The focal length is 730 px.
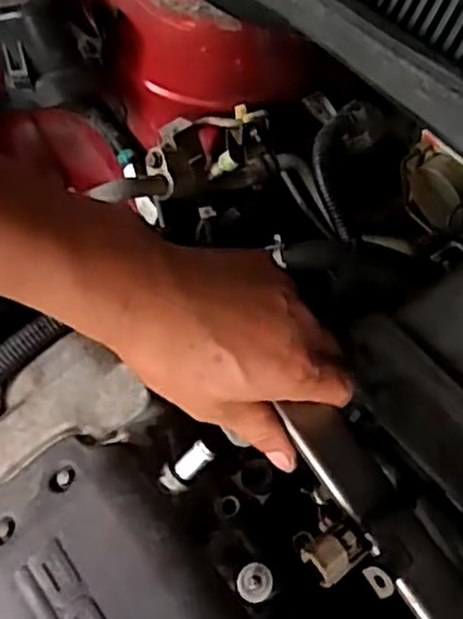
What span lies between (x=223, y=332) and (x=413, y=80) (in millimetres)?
174

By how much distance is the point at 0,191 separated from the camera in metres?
0.309

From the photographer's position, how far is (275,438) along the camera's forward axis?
0.393m

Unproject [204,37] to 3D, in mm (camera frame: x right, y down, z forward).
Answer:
(-20, -215, 574)

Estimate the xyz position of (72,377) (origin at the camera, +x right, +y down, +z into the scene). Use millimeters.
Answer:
(-100, 42, 495)

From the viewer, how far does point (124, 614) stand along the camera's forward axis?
420 mm

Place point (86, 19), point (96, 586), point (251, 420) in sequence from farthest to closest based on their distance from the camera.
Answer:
point (86, 19), point (96, 586), point (251, 420)

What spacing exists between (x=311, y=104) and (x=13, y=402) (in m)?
0.348

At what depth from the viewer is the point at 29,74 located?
606 mm

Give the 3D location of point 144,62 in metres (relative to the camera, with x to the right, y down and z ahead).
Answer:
(-0.069, -0.203, 0.603)

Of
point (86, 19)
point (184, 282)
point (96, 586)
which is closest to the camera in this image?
point (184, 282)

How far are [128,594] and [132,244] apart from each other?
20.3 cm

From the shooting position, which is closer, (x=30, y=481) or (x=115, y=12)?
(x=30, y=481)

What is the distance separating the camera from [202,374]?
0.350m

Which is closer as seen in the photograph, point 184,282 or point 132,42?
point 184,282

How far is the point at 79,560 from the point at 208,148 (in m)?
0.361

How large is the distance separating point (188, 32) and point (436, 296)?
309mm

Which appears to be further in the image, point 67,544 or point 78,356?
point 78,356

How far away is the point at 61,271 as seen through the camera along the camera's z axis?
323 millimetres

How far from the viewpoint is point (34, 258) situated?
1.049ft

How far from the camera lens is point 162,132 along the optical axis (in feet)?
2.036

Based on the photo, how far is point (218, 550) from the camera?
0.439 m

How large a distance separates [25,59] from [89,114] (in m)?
0.100
